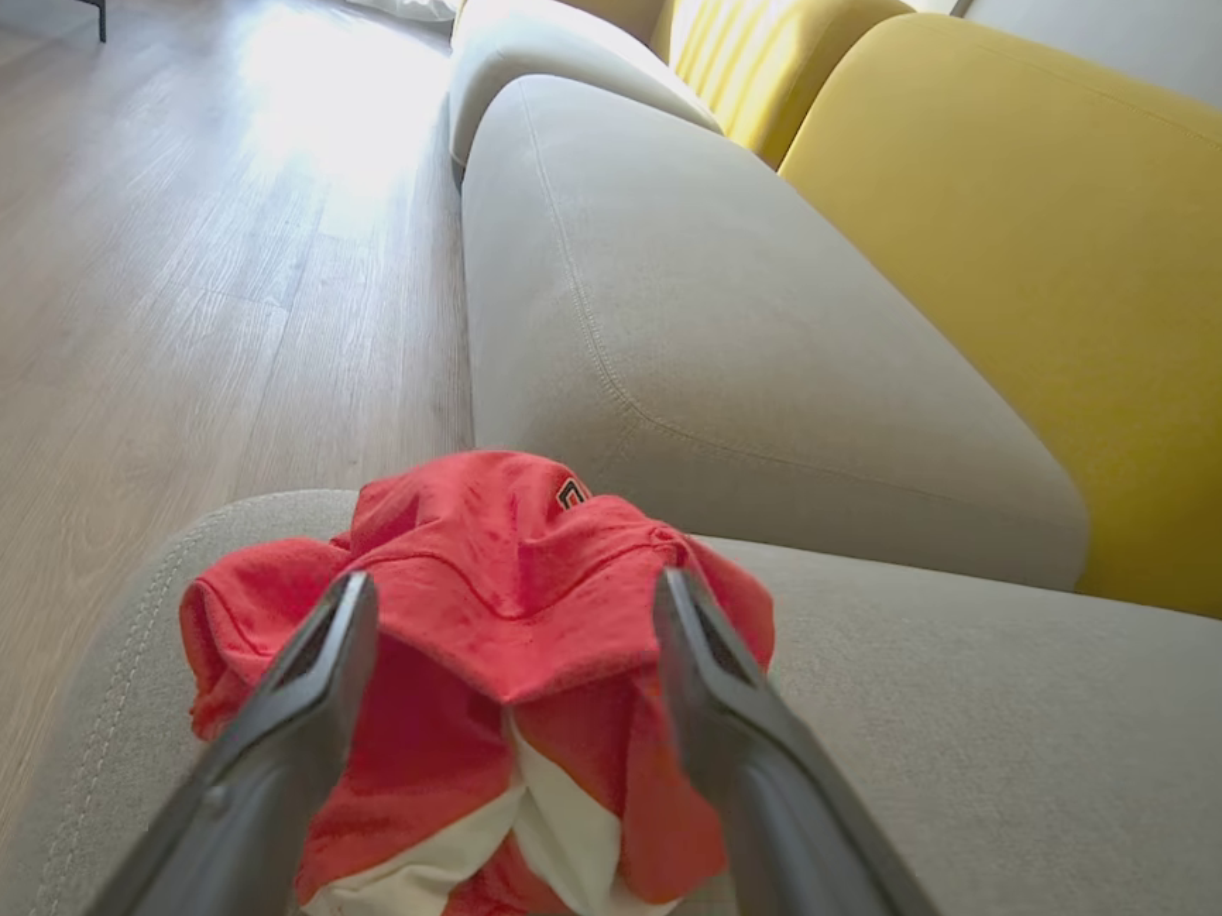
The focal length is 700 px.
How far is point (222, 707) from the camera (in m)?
0.213
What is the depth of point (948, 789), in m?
0.307
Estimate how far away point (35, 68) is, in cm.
156.9
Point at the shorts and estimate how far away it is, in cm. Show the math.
Position in the image: (481, 522)
Endpoints: (436, 461), (538, 912)
Size in the image = sqrt((538 - 436)**2 + (912 - 461)**2) = 462 px
Real size ~ 14.2 cm
Distance from the camera = focal length * real size / size in the image = 700 * 14.2 / 462 = 21.5 cm
